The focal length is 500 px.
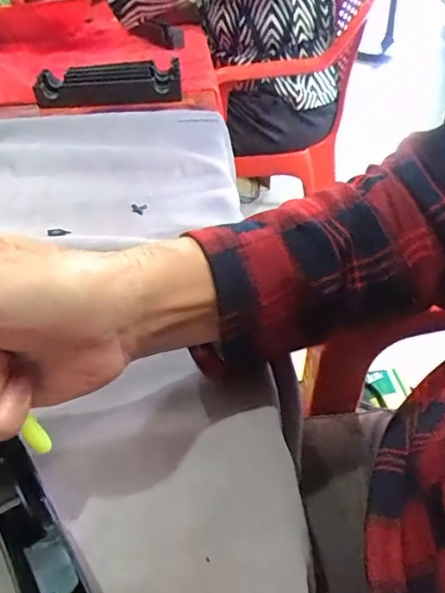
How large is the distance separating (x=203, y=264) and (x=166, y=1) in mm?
773

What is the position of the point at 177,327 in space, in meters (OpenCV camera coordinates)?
(-0.021, 0.015, 0.233)

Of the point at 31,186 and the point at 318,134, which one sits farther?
the point at 318,134

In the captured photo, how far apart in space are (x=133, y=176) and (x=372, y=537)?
0.388 metres

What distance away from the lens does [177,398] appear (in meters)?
0.291

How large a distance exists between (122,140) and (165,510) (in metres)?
0.422

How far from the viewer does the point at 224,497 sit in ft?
0.810

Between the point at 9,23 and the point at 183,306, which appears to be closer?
the point at 183,306

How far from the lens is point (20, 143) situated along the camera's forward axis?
1.816ft

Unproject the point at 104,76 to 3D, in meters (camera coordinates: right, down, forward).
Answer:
(-0.158, -0.295, 0.684)

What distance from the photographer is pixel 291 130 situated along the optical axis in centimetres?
100.0

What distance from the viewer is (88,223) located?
1.456 feet

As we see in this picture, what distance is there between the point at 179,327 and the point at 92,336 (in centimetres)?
4.7

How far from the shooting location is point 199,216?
45.8cm

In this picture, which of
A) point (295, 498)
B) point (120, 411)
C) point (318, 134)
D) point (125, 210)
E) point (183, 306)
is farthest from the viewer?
point (318, 134)

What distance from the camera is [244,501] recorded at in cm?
24.7

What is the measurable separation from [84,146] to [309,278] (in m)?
0.376

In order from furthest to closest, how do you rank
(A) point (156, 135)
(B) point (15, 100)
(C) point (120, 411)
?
(B) point (15, 100) → (A) point (156, 135) → (C) point (120, 411)

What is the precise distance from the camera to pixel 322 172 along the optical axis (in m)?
1.138

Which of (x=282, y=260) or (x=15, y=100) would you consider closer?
(x=282, y=260)

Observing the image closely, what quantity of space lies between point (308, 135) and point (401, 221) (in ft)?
2.671

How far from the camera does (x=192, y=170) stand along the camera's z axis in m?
0.525

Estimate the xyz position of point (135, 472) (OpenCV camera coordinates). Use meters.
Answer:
(-0.044, 0.090, 0.253)
